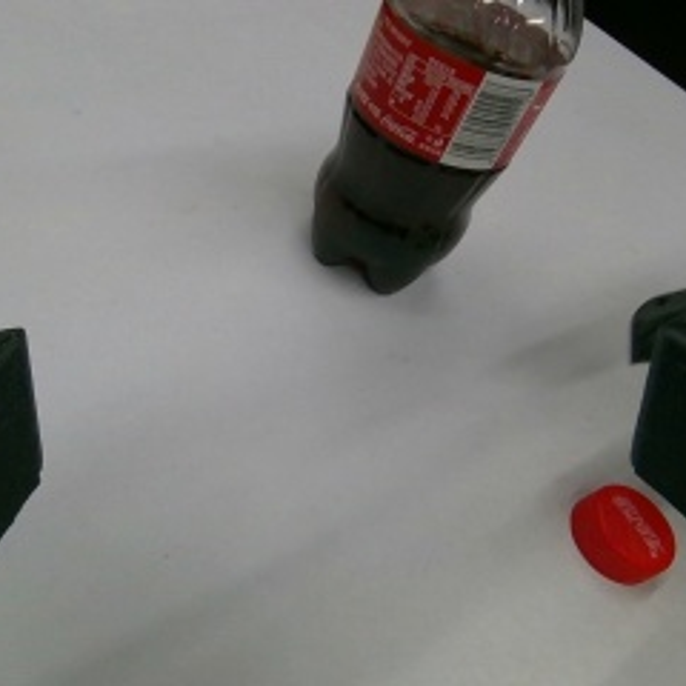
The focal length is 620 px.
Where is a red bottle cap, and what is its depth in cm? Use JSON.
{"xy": [621, 524], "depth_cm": 19.5}
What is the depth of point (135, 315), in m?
0.210
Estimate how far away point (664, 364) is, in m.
0.087
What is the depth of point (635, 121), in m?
0.432
